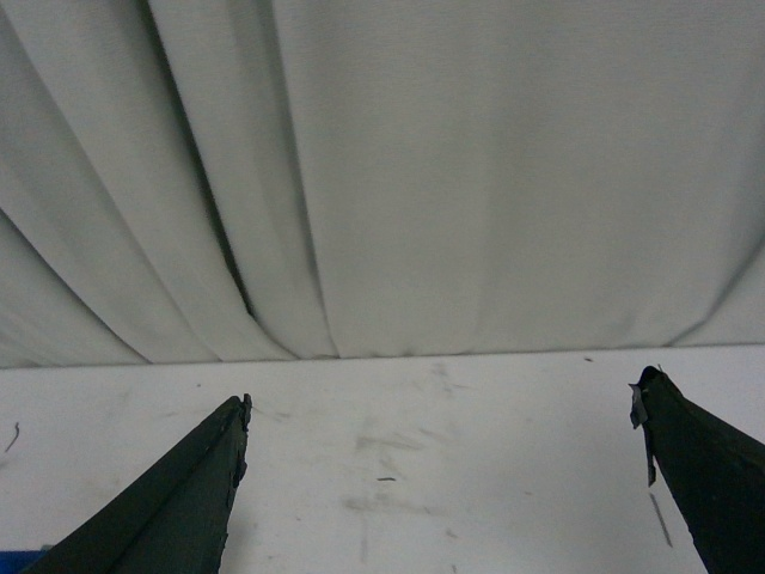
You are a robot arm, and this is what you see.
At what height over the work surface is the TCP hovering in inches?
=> 11.7 inches.
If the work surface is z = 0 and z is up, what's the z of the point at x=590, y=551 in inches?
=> 0.0 inches.
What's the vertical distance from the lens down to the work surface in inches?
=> 15.0 inches.
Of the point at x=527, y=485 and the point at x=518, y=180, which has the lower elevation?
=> The point at x=527, y=485.
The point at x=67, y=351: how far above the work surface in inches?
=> 1.6 inches.
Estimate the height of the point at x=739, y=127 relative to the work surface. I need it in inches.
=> 9.7 inches.
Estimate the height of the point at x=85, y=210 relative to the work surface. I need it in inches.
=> 8.6 inches.
